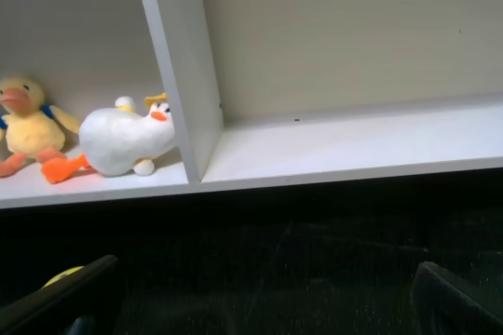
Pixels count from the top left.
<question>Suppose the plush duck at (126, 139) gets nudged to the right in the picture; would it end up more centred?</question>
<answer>Yes.</answer>
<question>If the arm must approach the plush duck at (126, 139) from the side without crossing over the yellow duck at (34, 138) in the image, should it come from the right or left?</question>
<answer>Right.</answer>
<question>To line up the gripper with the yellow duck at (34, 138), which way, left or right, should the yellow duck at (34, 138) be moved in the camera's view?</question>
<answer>Right.</answer>
